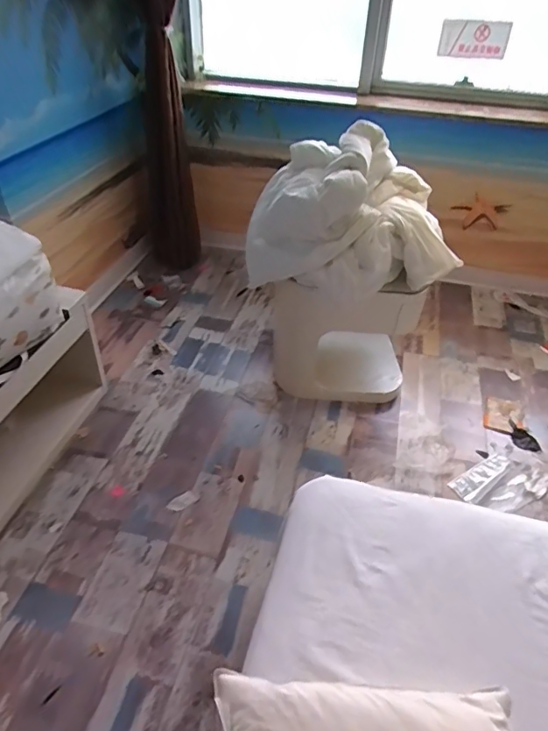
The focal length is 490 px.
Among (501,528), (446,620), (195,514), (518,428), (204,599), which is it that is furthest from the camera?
(518,428)

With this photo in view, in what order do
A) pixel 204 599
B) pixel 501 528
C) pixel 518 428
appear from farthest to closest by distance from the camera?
pixel 518 428
pixel 204 599
pixel 501 528

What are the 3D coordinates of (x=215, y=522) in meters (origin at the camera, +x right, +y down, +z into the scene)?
(-0.191, 0.515, 1.597)

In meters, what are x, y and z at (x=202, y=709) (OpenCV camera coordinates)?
(-0.177, 0.853, 1.209)

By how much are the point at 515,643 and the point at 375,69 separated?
2361 millimetres

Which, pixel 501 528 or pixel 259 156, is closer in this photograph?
pixel 501 528

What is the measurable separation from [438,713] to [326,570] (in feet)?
0.95

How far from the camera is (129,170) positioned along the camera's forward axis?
2.37 m

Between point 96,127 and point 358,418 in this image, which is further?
point 96,127

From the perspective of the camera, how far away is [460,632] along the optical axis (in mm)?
895

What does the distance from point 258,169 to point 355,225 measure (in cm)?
114.3

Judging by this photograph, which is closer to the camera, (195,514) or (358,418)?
(195,514)

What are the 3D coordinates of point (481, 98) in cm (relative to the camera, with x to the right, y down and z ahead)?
(94.6, -121.3, 221.6)

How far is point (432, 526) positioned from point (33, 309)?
121.1cm

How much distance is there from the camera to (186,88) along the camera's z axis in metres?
2.08

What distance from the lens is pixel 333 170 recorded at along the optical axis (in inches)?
58.23

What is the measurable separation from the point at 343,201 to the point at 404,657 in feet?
3.98

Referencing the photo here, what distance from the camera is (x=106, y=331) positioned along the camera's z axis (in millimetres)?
2289

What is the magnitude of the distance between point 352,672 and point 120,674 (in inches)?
29.90

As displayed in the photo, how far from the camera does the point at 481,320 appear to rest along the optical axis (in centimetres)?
242.0

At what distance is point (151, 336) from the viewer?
2.37m

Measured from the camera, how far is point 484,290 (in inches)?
101.55

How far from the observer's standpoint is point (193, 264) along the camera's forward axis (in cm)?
268.9
